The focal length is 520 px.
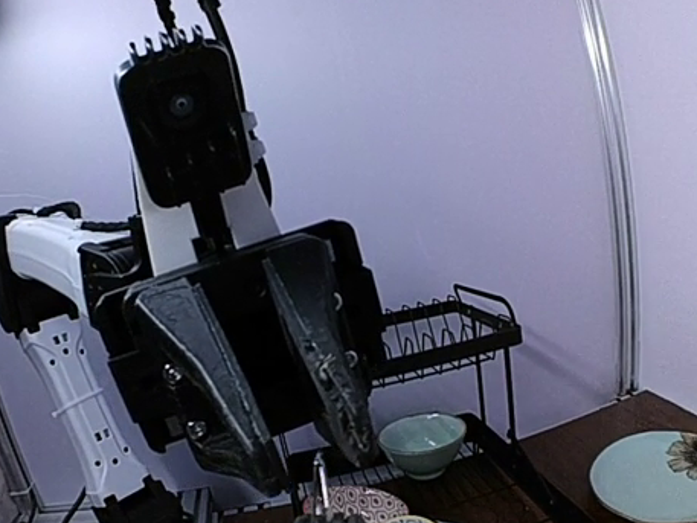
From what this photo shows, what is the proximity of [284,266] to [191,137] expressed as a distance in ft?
0.163

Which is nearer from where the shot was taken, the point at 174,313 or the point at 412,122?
the point at 174,313

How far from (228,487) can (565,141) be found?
0.726 meters

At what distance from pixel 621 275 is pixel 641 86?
311 millimetres

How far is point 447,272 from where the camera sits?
73.3 centimetres

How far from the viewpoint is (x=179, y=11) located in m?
0.603

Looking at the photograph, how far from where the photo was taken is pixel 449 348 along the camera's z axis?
0.506 m

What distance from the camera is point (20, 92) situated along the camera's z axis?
574 mm

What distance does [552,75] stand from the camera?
2.391 feet

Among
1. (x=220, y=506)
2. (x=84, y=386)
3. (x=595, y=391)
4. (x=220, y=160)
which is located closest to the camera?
(x=220, y=160)

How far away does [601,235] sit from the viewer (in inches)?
30.86

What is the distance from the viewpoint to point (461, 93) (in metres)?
0.701

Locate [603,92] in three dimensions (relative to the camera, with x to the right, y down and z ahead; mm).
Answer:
(416, -272, 742)

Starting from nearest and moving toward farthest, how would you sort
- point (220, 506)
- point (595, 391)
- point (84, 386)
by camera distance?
point (84, 386)
point (220, 506)
point (595, 391)

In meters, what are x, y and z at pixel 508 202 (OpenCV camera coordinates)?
(0.237, -0.087, 0.739)

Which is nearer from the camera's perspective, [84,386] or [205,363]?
[205,363]

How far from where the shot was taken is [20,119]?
22.83 inches

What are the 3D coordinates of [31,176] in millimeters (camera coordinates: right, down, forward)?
(-422, -114, 595)

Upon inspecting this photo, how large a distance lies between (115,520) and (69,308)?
21.6 cm

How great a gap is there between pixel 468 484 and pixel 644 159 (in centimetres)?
55.0

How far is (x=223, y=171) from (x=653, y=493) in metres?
0.614

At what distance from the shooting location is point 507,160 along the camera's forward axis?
730 millimetres

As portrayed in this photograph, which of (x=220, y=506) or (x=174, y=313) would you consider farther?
(x=220, y=506)
